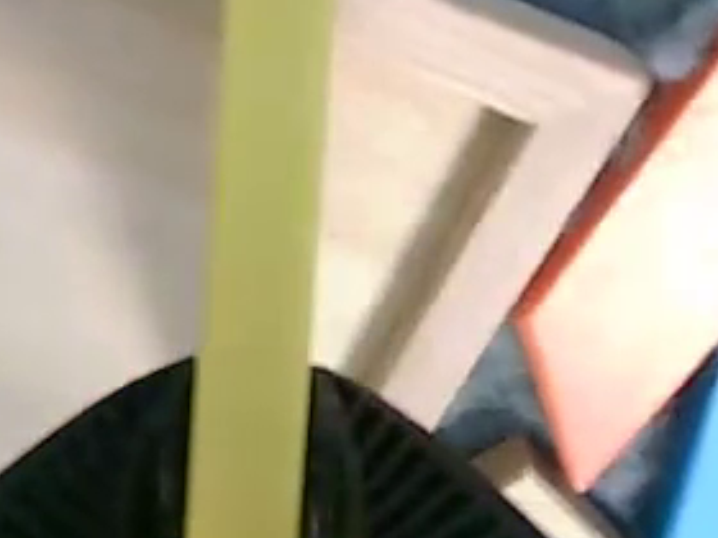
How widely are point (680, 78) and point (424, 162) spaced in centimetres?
3.1

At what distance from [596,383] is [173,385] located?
65mm

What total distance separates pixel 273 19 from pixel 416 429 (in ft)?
0.138

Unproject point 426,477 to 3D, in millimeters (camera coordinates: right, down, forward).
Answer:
(6, 19, 106)

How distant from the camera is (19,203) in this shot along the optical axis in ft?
0.477

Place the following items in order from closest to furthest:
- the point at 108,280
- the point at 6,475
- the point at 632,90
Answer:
1. the point at 6,475
2. the point at 632,90
3. the point at 108,280

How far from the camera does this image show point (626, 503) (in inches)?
7.14

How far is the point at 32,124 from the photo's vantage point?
0.139 m

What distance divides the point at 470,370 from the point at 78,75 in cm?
6.3

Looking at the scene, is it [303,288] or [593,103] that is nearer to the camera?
[303,288]

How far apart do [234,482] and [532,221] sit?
5.4 cm

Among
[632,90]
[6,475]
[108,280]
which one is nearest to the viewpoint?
[6,475]

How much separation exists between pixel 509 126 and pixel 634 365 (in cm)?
3.9

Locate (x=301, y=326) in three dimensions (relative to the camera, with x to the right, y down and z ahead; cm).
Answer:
(-0.5, 0.5, 10.2)

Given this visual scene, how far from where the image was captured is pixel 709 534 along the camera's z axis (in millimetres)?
172

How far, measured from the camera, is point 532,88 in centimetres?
12.9

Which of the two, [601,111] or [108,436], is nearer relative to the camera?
[108,436]

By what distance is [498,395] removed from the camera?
0.554ft

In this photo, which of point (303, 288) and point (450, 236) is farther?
point (450, 236)

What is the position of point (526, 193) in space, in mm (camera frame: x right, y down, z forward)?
(20, -9, 137)

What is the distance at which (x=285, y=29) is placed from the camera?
0.097 m

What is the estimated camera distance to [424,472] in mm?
106

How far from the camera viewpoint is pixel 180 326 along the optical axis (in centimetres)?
15.8
